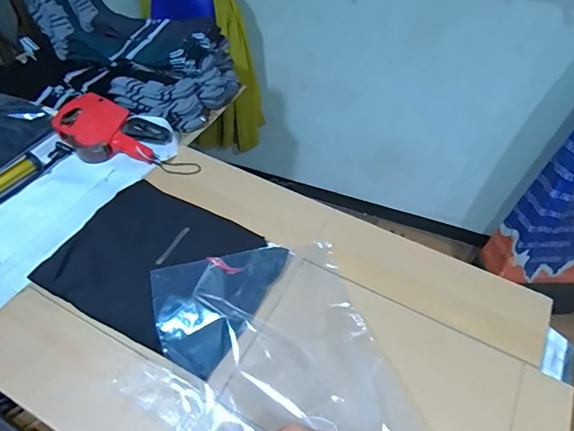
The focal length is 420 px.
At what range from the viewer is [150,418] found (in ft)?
1.824

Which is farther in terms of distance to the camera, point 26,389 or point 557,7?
point 557,7

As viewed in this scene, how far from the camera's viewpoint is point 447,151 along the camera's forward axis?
5.829 ft

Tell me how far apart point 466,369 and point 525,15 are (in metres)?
1.310

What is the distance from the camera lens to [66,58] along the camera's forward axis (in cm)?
114.5

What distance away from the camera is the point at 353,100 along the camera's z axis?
6.051 feet

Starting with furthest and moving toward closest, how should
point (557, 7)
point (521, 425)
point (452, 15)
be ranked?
point (452, 15) > point (557, 7) > point (521, 425)

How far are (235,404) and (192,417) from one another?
0.057 meters

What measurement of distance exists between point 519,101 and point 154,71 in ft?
4.255

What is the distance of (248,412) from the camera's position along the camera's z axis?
0.548 m

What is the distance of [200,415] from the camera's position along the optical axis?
55.2 cm

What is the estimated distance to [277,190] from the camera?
0.791 metres

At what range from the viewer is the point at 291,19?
1.693 m

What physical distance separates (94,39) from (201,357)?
1.000m

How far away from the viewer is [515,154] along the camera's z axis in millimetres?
1610

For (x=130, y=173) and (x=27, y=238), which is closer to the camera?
(x=27, y=238)

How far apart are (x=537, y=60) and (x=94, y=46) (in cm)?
144.2

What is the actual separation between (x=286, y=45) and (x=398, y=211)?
2.971 ft

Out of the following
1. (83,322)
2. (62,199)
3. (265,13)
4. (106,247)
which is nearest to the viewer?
(83,322)

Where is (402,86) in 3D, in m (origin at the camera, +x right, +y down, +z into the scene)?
(0.491, -0.545, 1.734)

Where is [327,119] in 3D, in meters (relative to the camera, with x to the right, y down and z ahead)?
(0.189, -0.442, 1.919)

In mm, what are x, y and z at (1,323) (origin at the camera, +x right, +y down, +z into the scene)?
(-421, 160, 638)
